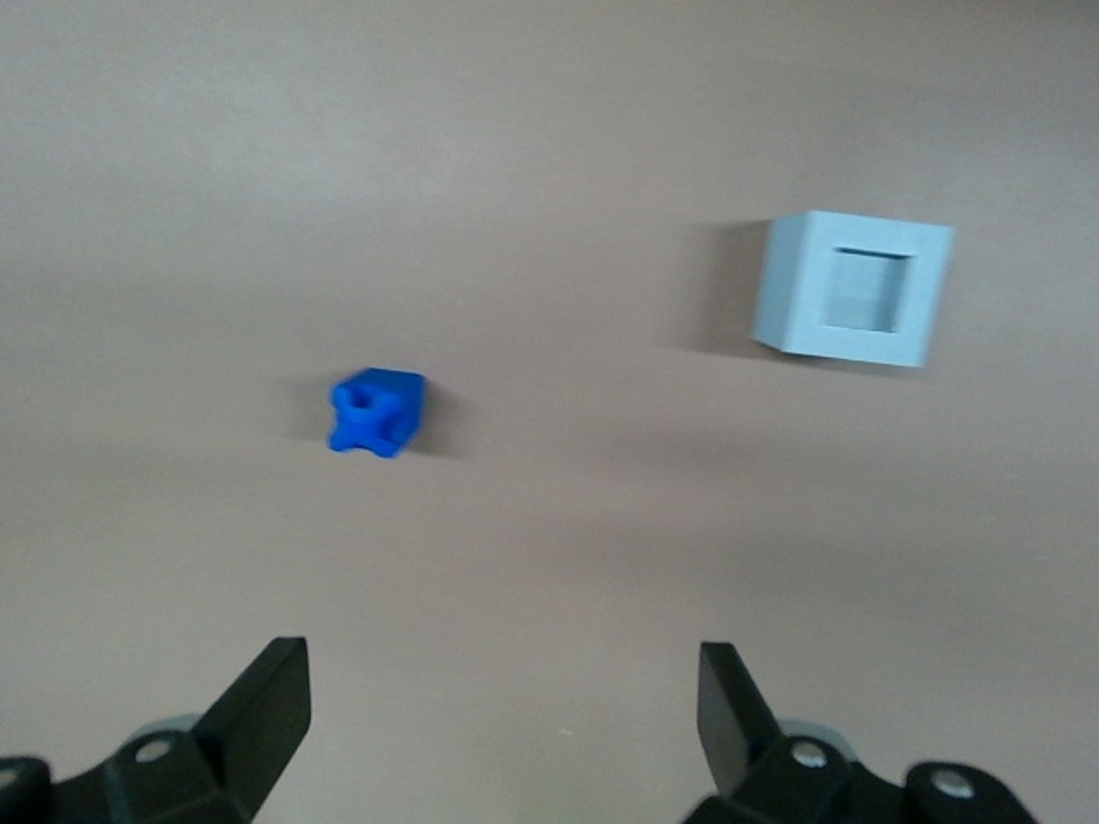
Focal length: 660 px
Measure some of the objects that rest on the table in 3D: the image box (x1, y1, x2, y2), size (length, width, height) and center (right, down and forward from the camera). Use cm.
blue plastic block: [328, 367, 426, 458], [5.1, 4.8, 9.0], [-11.8, -0.5, 47.7] cm
blue plastic block: [754, 211, 953, 366], [9.7, 8.9, 8.2], [20.3, -8.7, 45.9] cm

